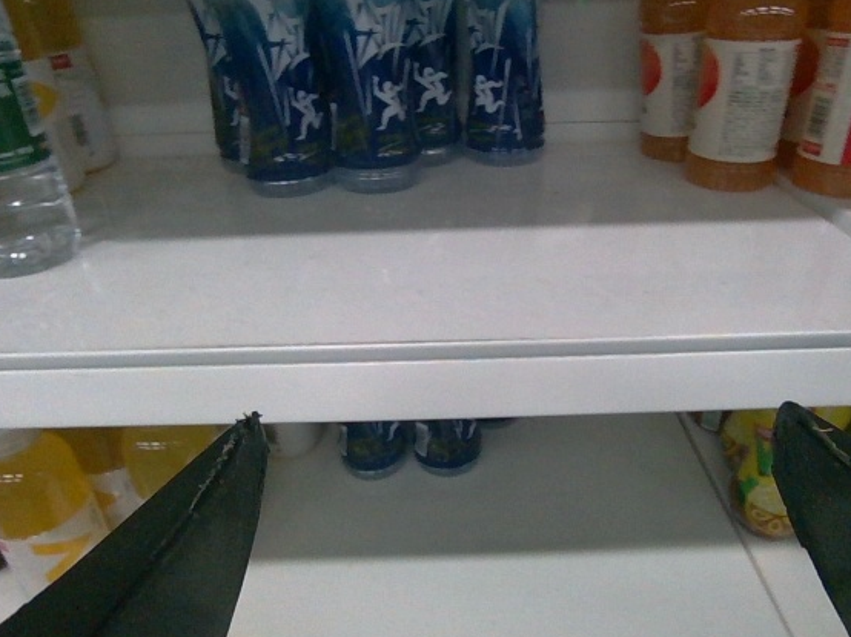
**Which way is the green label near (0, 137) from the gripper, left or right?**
Left

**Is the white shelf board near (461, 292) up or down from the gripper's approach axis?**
Down

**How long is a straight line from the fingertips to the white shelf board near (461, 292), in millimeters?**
237 mm

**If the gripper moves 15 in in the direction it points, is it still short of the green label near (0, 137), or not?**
No

